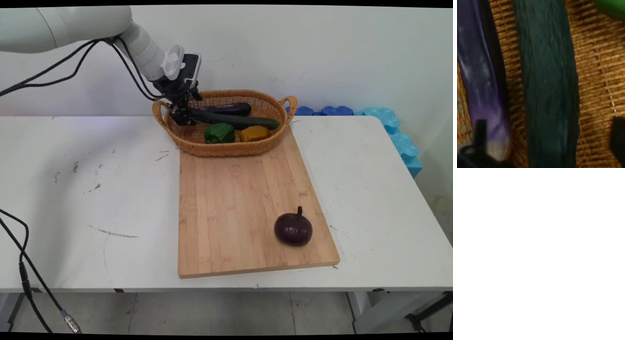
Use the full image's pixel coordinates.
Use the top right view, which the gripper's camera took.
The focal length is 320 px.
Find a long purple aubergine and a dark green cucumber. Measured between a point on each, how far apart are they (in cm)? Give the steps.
Long purple aubergine: pixel (474, 61), depth ≈ 24.0 cm
Dark green cucumber: pixel (548, 72), depth ≈ 19.4 cm
Difference across the image ≈ 5.0 cm
Depth difference = 24.0 − 19.4 = 4.6 cm
Straight-line distance = √(difference across the image² + depth difference²) = √(5.0² + 4.6²) = 6.8 cm
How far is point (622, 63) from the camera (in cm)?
23.1
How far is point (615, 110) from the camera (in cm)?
23.4
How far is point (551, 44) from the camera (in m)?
0.194
